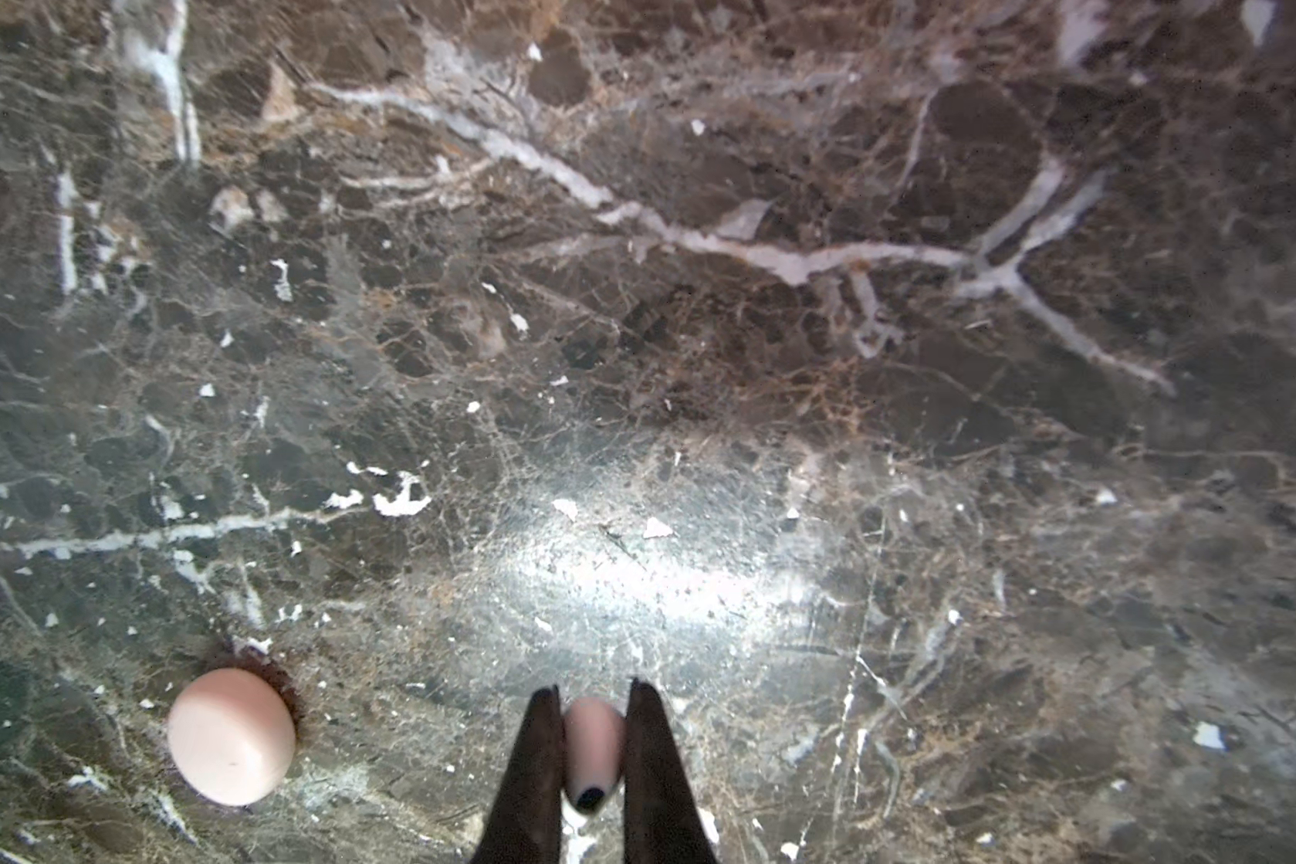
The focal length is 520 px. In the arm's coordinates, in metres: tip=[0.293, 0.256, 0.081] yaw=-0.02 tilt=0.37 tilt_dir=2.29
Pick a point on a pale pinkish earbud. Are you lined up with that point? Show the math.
Pale pinkish earbud: pixel (590, 720)
Spot straight below the gripper: (636, 548)
Offset right in the image ≈ 0.005 m, after correcting for the viewing angle (in raw pixels, the point is left of the landing spot)
Offset up in the image ≈ 0.008 m, after correcting for the viewing angle (in raw pixels, the point is below the landing spot)
Image right, in the arm's axes = (cos(yaw), sin(yaw)) = (cos(-0.02), sin(-0.02)) = (1.000, -0.020)
Image up, in the arm's axes = (-sin(yaw), cos(yaw)) = (0.020, 1.000)
Move = offset right × image right + offset up × image up = 0.005 × (1.000, -0.020) + 0.008 × (0.020, 1.000) = (0.005, 0.008) m
Goal = tip + move = (0.293, 0.256) + (0.005, 0.008) = (0.298, 0.264) m
Length of the move = √(0.005² + 0.008²) = 0.009 m
Lined up (within 0.02 m)? 0.009 < 0.02, so yes
